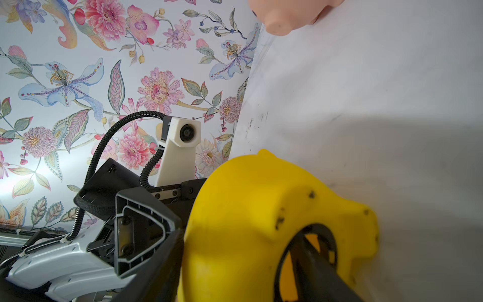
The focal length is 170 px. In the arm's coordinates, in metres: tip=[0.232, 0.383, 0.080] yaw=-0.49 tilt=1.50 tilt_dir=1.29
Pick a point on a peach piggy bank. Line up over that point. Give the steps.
Peach piggy bank: pixel (284, 16)
Spot straight below the gripper: (341, 258)
Error right in the image: about 0.097 m, after correcting for the viewing angle (in raw pixels, the point is left of the landing spot)
Error up in the image: about 0.167 m
Image right, in the arm's axes = (cos(yaw), sin(yaw)) = (cos(-0.49), sin(-0.49)) = (0.882, -0.471)
Image up, in the arm's axes = (-sin(yaw), cos(yaw)) = (0.471, 0.882)
Move = error right * image right + error up * image up = 0.097 * (0.882, -0.471) + 0.167 * (0.471, 0.882) = (0.164, 0.102) m
Target = tip + move = (0.232, 0.383) + (0.164, 0.102) = (0.396, 0.485) m
Length of the move = sqrt(0.164^2 + 0.102^2) = 0.193 m
Lined up before the move (within 0.02 m)? 0.193 >= 0.02, so no
